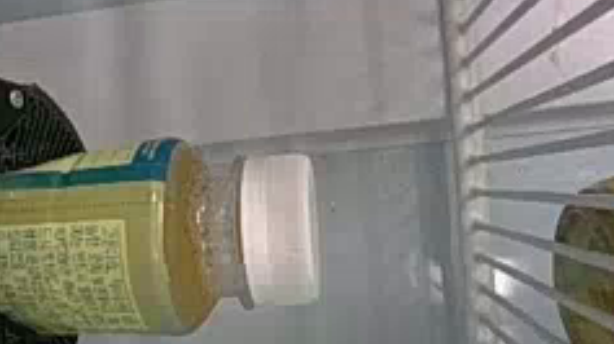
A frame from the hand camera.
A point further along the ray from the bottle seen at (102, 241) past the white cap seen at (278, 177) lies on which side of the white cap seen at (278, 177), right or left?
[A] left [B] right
B
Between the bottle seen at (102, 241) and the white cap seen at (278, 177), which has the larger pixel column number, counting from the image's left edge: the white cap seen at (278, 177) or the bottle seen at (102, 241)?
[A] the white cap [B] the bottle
A
